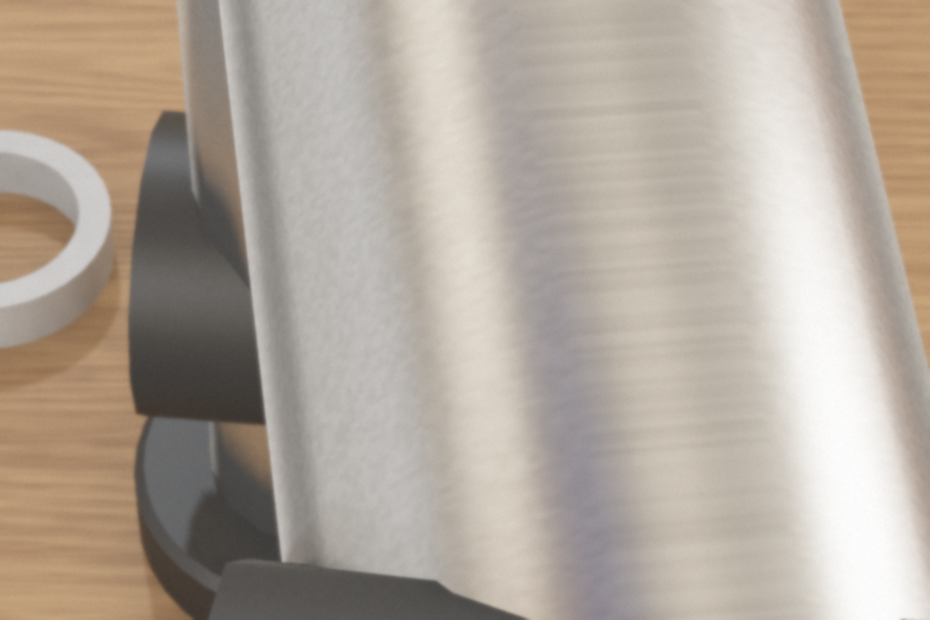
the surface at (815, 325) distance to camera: 311 millimeters.
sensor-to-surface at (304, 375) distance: 323 millimeters.
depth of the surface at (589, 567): 290 millimeters.
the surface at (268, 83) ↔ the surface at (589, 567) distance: 86 millimeters.
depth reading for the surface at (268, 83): 343 millimeters.
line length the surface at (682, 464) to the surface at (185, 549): 710 millimeters.
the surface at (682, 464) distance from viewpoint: 295 millimeters.
